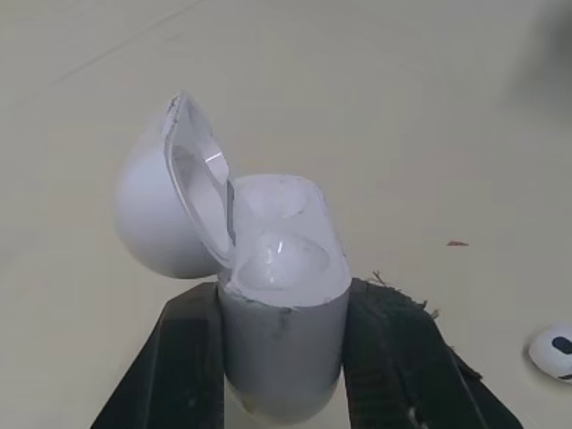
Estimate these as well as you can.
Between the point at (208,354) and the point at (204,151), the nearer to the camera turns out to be the point at (208,354).
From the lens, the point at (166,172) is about 8.3 centimeters away.
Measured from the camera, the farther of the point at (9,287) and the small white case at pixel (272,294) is the point at (9,287).
